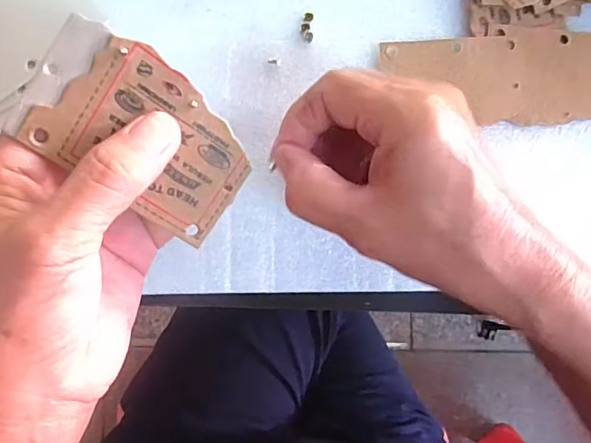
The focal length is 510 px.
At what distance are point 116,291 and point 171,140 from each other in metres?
0.073

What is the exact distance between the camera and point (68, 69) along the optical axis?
7.28 inches

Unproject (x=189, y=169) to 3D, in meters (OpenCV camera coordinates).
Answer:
(-0.043, -0.020, 0.202)

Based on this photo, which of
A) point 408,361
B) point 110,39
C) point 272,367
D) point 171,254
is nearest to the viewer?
point 110,39

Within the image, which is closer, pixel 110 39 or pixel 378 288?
pixel 110 39

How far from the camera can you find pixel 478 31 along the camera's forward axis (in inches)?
11.71

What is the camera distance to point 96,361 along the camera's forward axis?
19.4 centimetres

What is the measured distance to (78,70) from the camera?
0.186 metres

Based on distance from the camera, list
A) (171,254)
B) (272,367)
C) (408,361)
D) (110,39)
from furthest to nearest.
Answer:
(408,361), (272,367), (171,254), (110,39)

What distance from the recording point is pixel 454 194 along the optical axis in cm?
19.5

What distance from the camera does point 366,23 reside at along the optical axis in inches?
11.64

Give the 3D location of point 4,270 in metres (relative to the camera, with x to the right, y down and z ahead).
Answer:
(-0.095, 0.016, 0.162)

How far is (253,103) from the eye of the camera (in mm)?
286

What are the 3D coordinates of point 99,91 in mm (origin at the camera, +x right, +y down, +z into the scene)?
(-72, -48, 189)

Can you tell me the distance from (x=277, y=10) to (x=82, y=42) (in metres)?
0.139

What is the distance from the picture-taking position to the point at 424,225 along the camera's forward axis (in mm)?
198

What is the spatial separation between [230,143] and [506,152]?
6.65 inches

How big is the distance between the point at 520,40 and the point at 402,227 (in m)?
0.166

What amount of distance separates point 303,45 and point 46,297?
19.8 centimetres

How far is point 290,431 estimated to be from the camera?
0.417 m

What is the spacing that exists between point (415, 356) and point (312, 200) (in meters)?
0.882

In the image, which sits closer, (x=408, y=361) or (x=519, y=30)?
(x=519, y=30)
